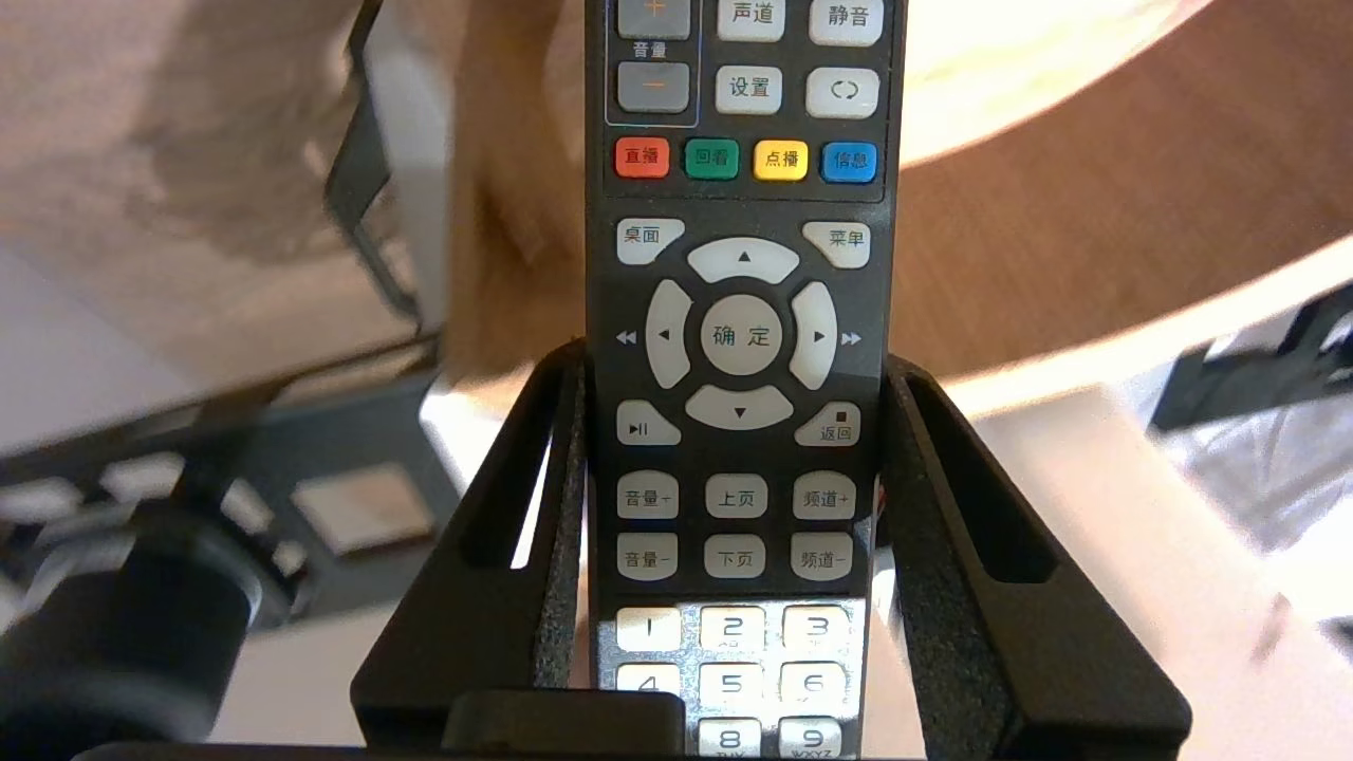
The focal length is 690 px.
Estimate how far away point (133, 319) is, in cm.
83.0
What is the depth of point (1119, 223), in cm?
22.5
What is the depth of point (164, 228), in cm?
74.5
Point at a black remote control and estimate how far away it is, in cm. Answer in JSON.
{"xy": [740, 338], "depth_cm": 10.1}
